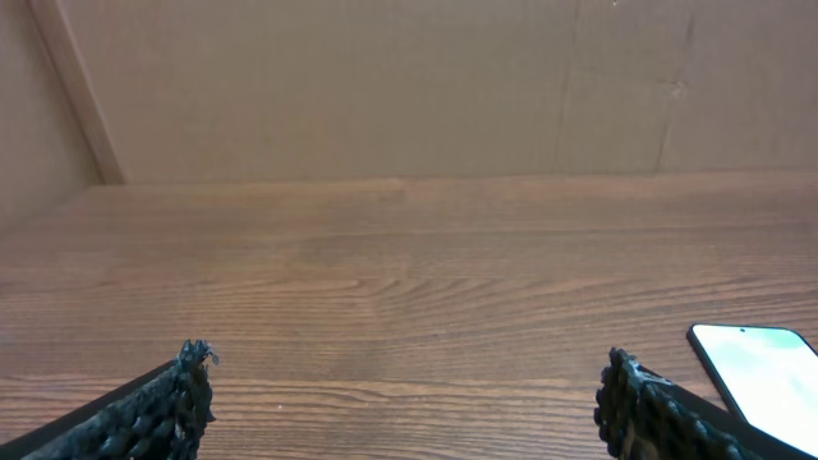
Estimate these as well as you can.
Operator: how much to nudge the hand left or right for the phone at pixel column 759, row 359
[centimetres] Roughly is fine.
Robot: 25 centimetres to the right
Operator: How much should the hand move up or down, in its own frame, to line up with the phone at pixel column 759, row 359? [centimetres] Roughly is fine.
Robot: 14 centimetres down
